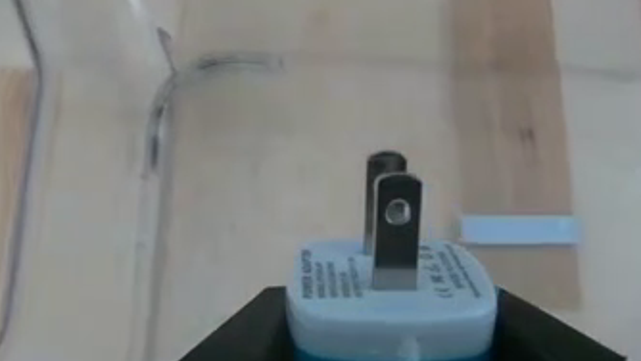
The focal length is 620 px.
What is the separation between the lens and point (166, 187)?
7.67 inches

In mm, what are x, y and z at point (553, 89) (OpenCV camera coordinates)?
(82, -32, 220)

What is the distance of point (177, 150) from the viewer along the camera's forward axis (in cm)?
19.9

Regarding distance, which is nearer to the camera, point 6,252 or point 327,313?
point 327,313

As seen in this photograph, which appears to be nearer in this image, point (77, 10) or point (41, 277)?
point (41, 277)

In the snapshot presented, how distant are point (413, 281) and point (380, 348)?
0.039ft

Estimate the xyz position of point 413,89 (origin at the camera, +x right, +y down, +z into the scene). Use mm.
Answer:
(32, -31, 214)

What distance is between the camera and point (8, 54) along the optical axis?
0.673 ft

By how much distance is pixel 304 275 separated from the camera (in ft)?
0.305

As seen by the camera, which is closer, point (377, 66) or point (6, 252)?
point (6, 252)

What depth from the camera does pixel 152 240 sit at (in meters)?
0.189

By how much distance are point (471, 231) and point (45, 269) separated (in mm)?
131

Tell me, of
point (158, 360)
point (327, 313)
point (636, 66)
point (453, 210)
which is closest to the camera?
point (327, 313)

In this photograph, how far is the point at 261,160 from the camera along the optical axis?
201mm

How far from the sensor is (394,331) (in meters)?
0.081

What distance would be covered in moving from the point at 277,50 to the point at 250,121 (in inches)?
1.11

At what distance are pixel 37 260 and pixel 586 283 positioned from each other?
0.170 metres

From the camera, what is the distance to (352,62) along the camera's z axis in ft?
0.708

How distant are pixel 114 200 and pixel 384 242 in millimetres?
126

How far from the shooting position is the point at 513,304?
0.314ft

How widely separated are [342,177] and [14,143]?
0.104 m

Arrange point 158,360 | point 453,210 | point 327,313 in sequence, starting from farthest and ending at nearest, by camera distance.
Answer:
point 453,210, point 158,360, point 327,313

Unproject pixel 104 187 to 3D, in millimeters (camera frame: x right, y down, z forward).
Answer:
(-67, 2, 193)
